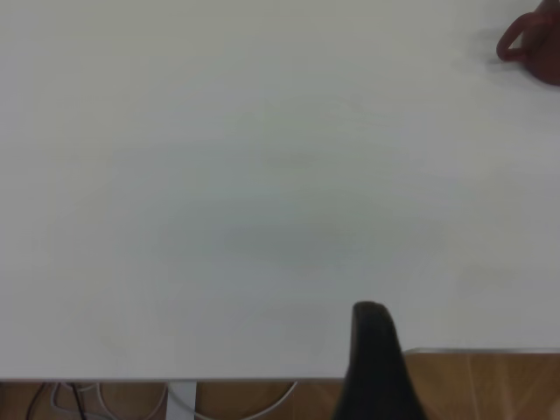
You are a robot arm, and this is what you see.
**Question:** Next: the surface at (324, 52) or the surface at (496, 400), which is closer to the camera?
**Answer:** the surface at (324, 52)

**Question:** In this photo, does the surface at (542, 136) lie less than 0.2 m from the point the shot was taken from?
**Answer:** no

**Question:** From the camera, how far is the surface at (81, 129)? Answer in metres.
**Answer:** approx. 0.550 m

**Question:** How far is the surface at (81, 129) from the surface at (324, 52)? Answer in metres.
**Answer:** approx. 0.270 m

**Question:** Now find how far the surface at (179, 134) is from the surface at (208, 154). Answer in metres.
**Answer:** approx. 0.039 m

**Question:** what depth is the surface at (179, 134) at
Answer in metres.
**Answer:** approx. 0.548 m

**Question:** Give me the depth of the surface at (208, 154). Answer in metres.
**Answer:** approx. 0.538 m

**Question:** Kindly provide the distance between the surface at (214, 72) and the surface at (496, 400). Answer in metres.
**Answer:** approx. 1.052 m

